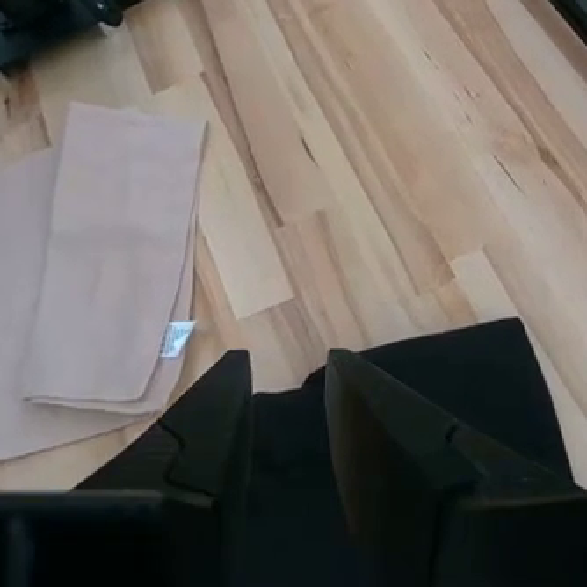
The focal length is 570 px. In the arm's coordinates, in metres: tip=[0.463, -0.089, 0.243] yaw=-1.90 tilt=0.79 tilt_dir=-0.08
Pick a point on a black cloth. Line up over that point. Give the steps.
Black cloth: pixel (290, 427)
Going straight down, the gripper lands at: (365, 468)
Offset right in the picture ≈ -0.038 m
Offset up in the picture ≈ 0.021 m
Picture right, in the arm's axes = (cos(yaw), sin(yaw)) = (cos(-1.90), sin(-1.90)) = (-0.323, -0.946)
Picture up, in the arm's axes = (-sin(yaw), cos(yaw)) = (0.946, -0.323)
Move = offset right * picture right + offset up * picture up = -0.038 * (-0.323, -0.946) + 0.021 * (0.946, -0.323) = (0.032, 0.029) m
Target = tip + move = (0.463, -0.089) + (0.032, 0.029) = (0.495, -0.060) m
Length of the move = sqrt(0.032^2 + 0.029^2) = 0.043 m
Lined up before moving (within 0.02 m)? 0.043 >= 0.02, so no
